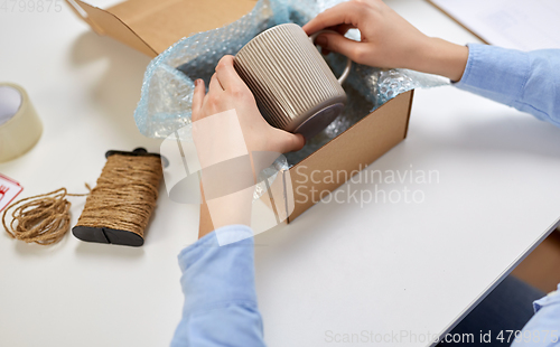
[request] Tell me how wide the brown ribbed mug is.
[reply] 7cm
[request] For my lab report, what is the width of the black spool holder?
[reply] 6cm
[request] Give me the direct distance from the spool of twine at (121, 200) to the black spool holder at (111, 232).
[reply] 3cm
